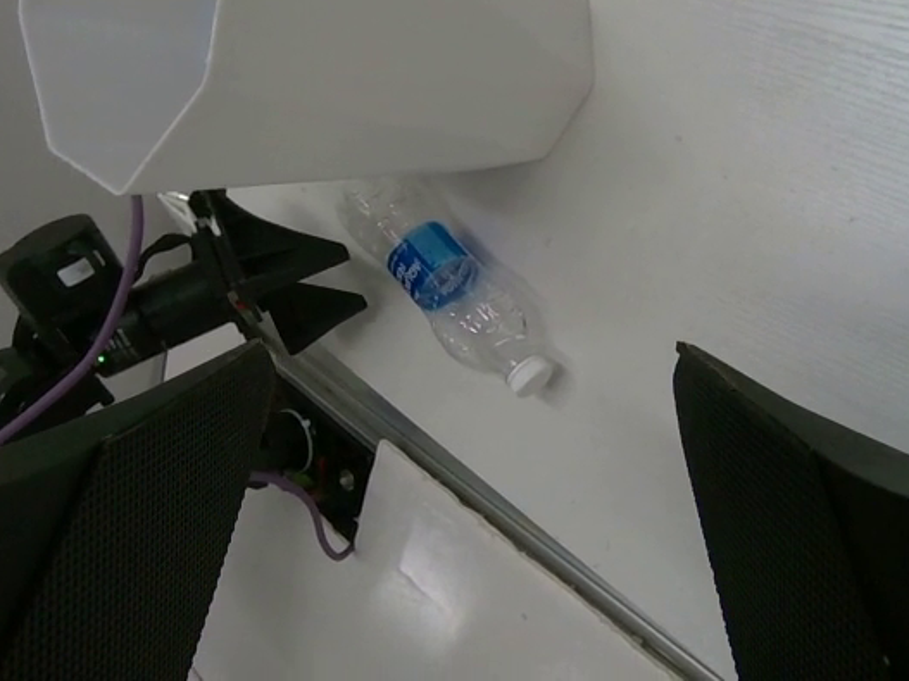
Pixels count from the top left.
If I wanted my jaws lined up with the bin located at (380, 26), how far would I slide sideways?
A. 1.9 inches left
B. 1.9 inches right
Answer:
A. 1.9 inches left
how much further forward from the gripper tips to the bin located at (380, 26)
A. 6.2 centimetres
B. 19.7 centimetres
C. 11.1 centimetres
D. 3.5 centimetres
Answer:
B. 19.7 centimetres
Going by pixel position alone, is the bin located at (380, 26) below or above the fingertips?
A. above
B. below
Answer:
A. above
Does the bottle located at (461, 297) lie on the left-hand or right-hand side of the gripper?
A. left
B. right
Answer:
A. left
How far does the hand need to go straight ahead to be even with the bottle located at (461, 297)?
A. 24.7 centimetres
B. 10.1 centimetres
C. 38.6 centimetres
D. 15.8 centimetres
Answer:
A. 24.7 centimetres
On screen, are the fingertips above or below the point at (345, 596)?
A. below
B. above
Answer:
B. above
